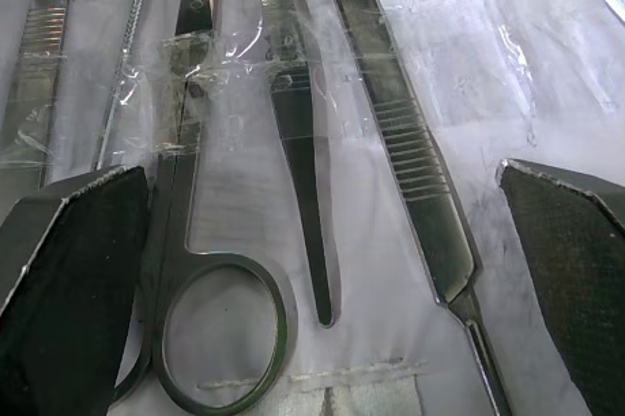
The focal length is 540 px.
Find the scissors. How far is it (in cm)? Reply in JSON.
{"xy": [173, 267], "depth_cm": 9.5}
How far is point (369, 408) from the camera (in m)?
0.082
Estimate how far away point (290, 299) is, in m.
0.091
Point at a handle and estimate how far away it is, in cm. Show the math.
Location: (209, 260)
Opposite edges: (159, 324), (286, 348)
Apparent size = √((286 − 159)² + (348 − 324)²) = 129 px
Physical size ≈ 2.1 cm
Distance = focal length × physical size ÷ apparent size = 540 × 2.1 ÷ 129 = 8.8 cm
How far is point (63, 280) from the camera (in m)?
0.065
